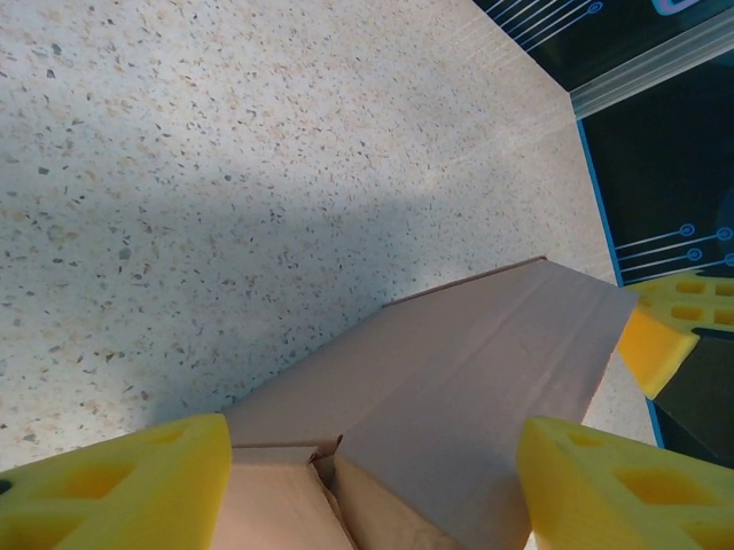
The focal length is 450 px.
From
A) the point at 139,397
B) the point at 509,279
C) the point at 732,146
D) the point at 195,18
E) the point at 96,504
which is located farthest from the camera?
the point at 732,146

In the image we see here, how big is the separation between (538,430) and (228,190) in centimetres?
17.6

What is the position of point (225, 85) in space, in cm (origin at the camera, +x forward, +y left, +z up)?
(22.6, 7.2, 9.6)

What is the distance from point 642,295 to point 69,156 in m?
0.232

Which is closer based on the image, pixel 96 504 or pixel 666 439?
pixel 96 504

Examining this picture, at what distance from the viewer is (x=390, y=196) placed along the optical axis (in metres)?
0.301

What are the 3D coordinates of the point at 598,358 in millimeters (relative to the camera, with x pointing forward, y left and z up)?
(137, -71, -26)

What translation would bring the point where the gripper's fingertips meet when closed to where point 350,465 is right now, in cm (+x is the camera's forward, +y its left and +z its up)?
(0.5, 0.5, -0.8)

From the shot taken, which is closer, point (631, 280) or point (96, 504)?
point (96, 504)

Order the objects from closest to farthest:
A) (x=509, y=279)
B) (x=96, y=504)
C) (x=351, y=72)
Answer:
(x=96, y=504) < (x=509, y=279) < (x=351, y=72)

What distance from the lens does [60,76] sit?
0.558ft

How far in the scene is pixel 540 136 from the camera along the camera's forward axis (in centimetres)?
55.2

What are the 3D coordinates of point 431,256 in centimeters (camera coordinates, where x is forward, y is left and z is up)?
(31.8, -4.6, 1.3)

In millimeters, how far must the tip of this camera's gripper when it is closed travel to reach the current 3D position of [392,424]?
18

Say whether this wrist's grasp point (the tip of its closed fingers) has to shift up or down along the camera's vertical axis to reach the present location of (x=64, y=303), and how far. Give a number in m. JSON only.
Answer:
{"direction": "up", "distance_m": 0.024}

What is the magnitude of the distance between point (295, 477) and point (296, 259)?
0.454ft

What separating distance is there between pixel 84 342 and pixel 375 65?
0.887 ft

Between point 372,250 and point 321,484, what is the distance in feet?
0.603

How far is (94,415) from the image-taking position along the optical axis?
0.496 ft

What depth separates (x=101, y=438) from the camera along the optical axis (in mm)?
151

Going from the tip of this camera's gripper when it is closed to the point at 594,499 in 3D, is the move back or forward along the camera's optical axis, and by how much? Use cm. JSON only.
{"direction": "back", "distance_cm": 3.0}

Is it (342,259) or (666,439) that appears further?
(666,439)

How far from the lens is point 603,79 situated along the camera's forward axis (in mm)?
699

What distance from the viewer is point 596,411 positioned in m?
0.464

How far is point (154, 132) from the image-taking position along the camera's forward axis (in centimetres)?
19.2

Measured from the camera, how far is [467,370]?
0.130 meters

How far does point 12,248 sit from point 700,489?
0.620 feet
